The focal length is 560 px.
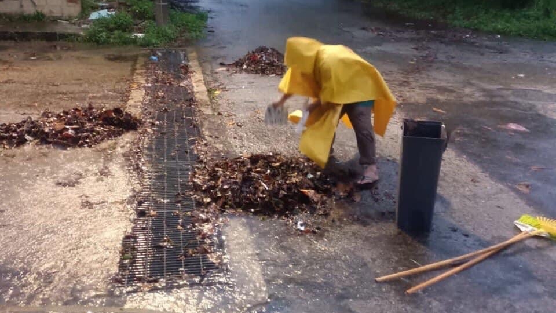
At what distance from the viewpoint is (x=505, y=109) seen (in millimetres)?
7578

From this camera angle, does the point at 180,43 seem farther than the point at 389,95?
Yes

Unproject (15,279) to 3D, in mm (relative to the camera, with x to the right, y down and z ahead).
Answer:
(-1629, 763, 3490)

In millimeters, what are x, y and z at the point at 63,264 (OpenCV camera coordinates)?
(-1390, 702, 3656)

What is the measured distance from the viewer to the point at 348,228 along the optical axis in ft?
14.1

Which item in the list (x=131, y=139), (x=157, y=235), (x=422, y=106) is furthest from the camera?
(x=422, y=106)

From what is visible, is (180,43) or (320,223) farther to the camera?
(180,43)

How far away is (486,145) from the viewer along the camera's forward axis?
6188 millimetres

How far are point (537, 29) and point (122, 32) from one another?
32.8 ft

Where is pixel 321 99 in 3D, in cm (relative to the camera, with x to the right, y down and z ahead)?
(37, -49, 487)

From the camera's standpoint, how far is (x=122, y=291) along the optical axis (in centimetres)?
340

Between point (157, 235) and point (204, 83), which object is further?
point (204, 83)

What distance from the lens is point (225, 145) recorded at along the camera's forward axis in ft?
19.0

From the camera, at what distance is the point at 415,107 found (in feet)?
24.6

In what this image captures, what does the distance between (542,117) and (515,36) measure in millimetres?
7484

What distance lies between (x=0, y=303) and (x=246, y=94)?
16.6 feet

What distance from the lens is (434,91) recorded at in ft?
27.4

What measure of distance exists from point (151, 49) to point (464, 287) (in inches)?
327

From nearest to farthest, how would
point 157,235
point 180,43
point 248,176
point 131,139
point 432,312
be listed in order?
1. point 432,312
2. point 157,235
3. point 248,176
4. point 131,139
5. point 180,43

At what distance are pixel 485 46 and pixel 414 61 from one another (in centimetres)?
287

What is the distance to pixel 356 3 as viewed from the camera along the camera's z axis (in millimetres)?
20766

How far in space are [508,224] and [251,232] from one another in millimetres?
2020

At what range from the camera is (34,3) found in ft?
39.8
